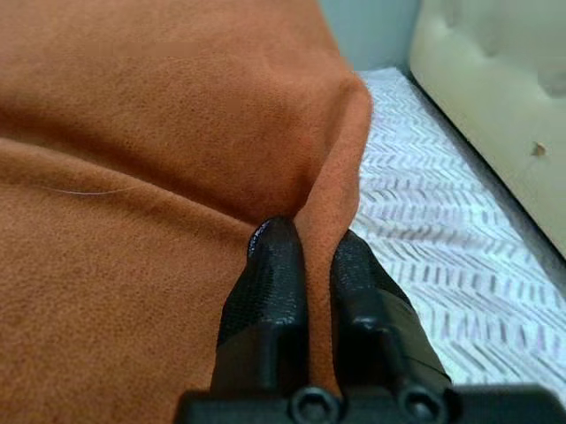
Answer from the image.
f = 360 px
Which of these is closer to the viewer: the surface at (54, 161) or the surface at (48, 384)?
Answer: The surface at (48, 384)
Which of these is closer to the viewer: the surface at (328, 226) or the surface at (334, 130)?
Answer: The surface at (328, 226)
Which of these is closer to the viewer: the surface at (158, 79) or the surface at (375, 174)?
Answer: The surface at (158, 79)
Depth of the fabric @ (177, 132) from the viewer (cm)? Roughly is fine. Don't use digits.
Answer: Nine centimetres
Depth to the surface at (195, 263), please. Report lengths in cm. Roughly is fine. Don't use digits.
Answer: Nine centimetres
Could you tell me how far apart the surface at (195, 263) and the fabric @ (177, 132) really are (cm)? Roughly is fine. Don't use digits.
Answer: Three centimetres
